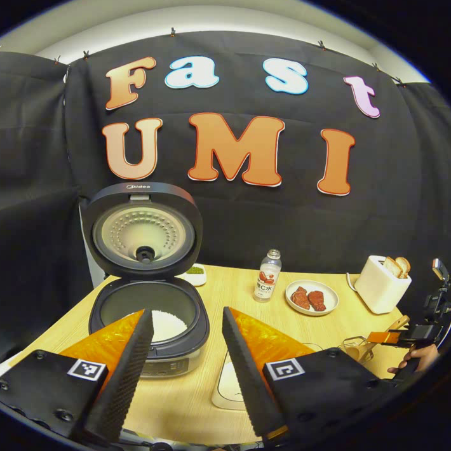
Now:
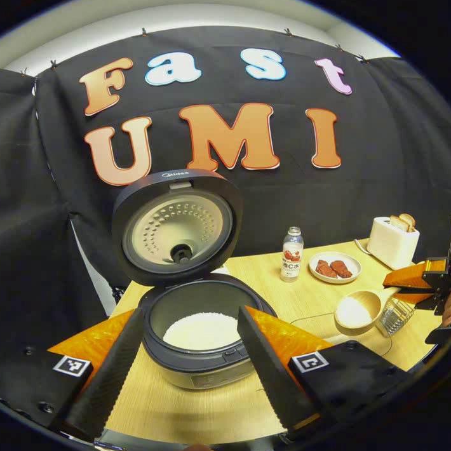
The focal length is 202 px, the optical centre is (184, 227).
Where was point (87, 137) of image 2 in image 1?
[104, 130]
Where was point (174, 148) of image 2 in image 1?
[179, 152]
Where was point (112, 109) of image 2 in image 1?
[130, 106]
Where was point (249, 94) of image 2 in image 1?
[264, 107]
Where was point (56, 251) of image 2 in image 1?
[58, 230]
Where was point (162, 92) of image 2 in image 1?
[178, 95]
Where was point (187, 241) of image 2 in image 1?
[151, 245]
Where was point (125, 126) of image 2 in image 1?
[138, 124]
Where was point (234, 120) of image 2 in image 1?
[242, 132]
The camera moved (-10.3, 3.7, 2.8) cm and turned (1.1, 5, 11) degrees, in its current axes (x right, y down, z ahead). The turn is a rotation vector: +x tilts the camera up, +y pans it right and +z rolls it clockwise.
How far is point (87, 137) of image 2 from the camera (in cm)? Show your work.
Match in image 1: (104, 130)
Lens distortion: too large to triangulate
Estimated depth ≈ 76.0 cm
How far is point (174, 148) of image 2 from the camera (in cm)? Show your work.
Match in image 1: (179, 152)
Lens distortion: too large to triangulate
Estimated depth ≈ 72.5 cm
